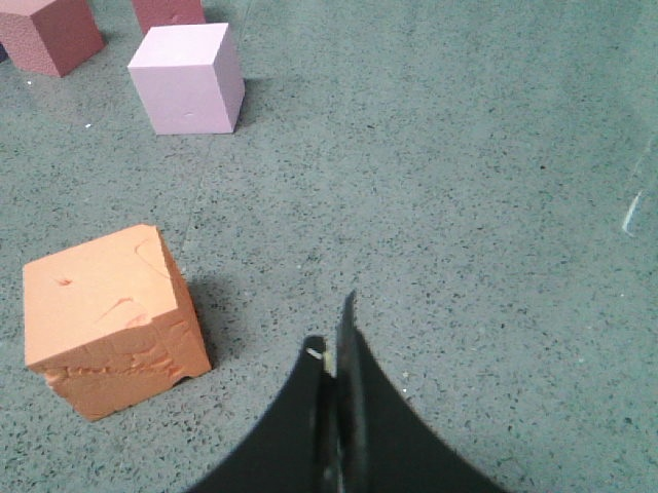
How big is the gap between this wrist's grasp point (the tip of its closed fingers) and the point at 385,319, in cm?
16.2

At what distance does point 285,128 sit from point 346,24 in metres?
0.174

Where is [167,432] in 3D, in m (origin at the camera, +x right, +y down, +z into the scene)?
(-0.076, 0.095, 0.244)

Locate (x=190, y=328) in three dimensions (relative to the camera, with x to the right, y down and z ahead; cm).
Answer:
(-6.3, 4.4, 23.6)

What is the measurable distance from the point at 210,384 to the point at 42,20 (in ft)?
1.227

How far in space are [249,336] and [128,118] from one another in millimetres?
247

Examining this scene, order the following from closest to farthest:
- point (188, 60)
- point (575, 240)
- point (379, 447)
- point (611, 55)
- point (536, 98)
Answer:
point (379, 447) → point (575, 240) → point (188, 60) → point (536, 98) → point (611, 55)

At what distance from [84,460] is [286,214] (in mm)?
176

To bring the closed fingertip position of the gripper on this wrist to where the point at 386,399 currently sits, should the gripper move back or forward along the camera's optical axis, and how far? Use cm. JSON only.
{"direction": "back", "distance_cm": 3.2}

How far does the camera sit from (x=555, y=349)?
25.6 cm

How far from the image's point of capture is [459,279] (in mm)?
289

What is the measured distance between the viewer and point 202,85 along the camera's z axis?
36.9cm

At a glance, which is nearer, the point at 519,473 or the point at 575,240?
the point at 519,473

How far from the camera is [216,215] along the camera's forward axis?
34.0 centimetres

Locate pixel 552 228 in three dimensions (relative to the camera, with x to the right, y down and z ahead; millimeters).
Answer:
(138, -4, 309)

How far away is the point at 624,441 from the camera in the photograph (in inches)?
8.85

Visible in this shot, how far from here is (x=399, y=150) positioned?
14.56 inches

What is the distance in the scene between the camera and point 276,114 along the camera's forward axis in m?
0.413

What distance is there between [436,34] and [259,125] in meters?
0.201

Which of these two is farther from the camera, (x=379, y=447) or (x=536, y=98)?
(x=536, y=98)

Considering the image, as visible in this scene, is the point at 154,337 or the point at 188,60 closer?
the point at 154,337

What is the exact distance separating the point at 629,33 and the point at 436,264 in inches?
12.69

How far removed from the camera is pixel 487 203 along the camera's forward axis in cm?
32.7

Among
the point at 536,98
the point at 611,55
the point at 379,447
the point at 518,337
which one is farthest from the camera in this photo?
the point at 611,55

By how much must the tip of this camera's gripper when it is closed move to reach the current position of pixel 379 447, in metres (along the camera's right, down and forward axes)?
(0.005, -0.002, -0.046)

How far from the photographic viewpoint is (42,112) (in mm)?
442

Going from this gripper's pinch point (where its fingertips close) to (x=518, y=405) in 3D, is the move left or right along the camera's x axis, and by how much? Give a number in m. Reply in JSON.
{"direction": "right", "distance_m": 0.087}
